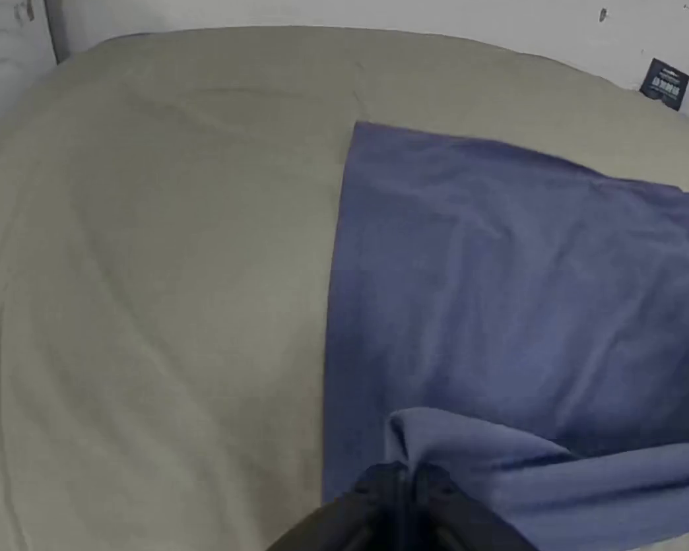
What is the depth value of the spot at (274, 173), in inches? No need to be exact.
13
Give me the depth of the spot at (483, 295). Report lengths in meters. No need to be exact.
0.25
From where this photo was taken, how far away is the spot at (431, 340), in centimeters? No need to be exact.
23
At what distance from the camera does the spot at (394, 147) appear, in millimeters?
355
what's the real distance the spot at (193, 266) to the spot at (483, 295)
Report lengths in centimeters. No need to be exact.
21
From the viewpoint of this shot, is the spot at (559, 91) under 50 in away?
Yes
